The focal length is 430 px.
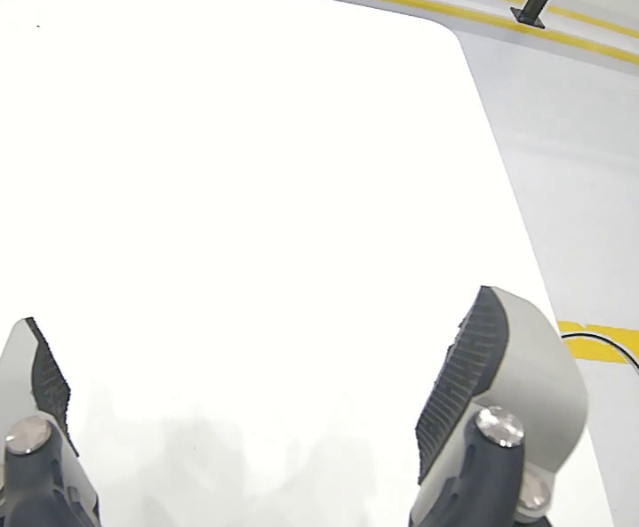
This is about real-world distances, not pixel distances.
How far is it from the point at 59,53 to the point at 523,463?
0.394 metres

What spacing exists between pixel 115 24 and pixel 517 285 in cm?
37.9

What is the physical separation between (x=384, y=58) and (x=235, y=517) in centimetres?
38.8

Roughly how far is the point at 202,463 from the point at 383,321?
11.9 centimetres

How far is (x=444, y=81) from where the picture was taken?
0.407 m

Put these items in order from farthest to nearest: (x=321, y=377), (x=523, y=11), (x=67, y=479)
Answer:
(x=523, y=11) > (x=321, y=377) > (x=67, y=479)

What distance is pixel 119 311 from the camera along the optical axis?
0.213m

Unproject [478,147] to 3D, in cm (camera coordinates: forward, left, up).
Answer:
(35.9, -12.5, 9.0)

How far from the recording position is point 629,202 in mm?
1558

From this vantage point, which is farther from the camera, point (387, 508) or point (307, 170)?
point (307, 170)

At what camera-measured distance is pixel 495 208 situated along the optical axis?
32.0 cm

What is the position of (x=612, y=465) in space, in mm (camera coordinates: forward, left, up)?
(1115, -726, -506)

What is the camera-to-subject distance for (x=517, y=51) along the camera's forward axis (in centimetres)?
193.1

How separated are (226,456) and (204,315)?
70mm

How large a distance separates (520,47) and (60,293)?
2222 millimetres

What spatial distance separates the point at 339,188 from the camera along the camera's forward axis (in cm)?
29.7

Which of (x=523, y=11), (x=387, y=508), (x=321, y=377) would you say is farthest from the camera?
(x=523, y=11)

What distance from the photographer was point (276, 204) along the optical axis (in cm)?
27.6

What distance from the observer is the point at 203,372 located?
0.205 meters

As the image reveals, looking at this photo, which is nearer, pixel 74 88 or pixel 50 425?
pixel 50 425

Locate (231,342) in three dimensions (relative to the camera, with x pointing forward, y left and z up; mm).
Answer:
(217, 46, -43)

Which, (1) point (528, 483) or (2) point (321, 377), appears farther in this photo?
(2) point (321, 377)

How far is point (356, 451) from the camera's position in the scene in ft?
0.662
